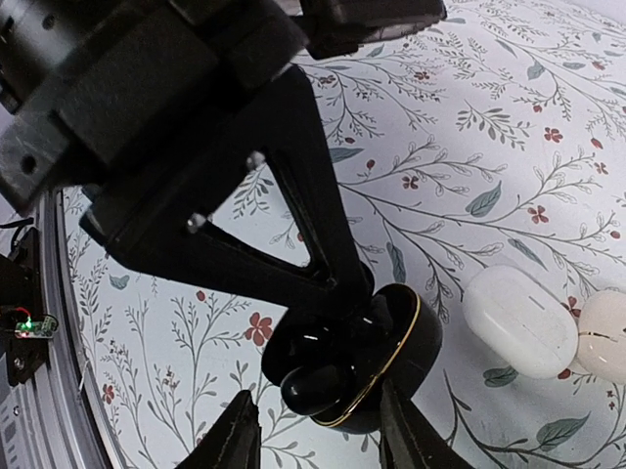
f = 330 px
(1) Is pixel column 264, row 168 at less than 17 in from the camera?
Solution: yep
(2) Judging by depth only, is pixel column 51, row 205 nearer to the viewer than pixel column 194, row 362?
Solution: nope
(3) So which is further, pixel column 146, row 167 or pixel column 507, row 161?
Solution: Pixel column 507, row 161 is further.
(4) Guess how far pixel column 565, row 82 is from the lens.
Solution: Depth: 8.8 in.
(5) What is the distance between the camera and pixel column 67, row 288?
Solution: That's 10.0 in.
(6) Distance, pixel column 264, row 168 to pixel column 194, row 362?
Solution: I'd say 6.0 in.
